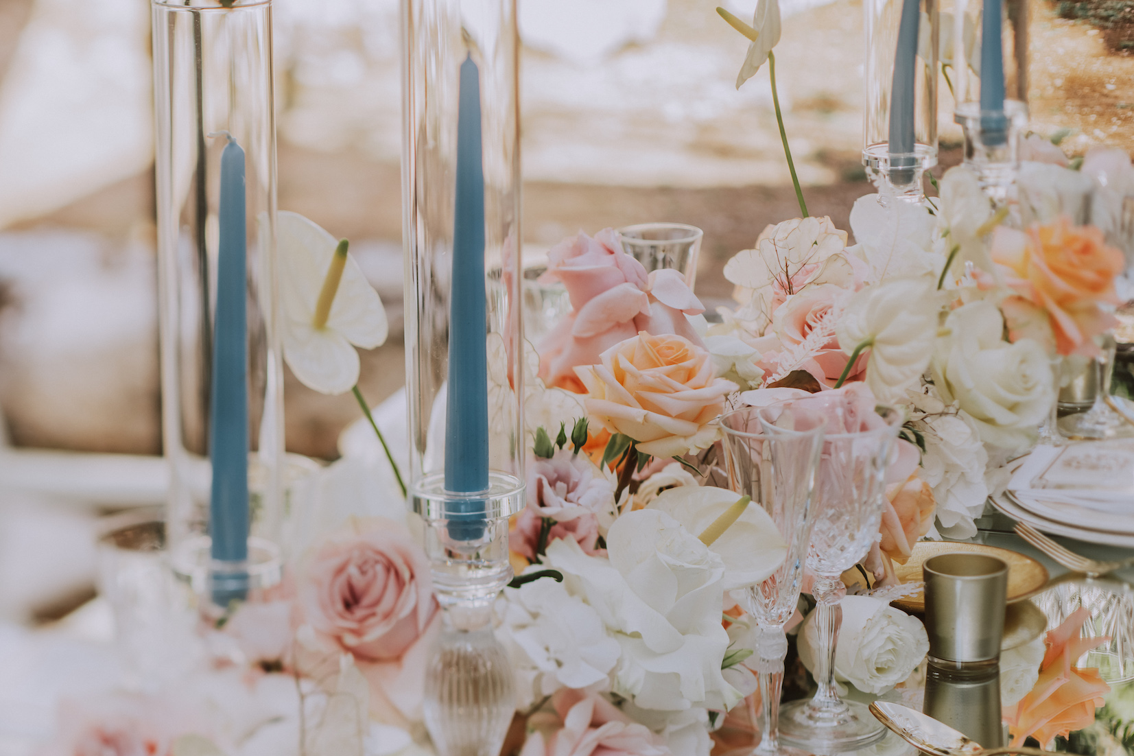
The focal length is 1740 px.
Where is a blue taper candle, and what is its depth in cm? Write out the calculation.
Pixel: (230, 389)
Opposite edges: (227, 601), (230, 136)
Apparent size = √((230 - 227)² + (601 - 136)²) = 465 px
Real size ≈ 20.8 cm
Depth = focal length × real size / apparent size = 1740 × 20.8 / 465 = 77.8 cm
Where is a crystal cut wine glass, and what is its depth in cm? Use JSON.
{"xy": [774, 601], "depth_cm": 94.5}
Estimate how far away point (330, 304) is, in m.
0.952
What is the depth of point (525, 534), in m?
0.922
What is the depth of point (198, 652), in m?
0.772
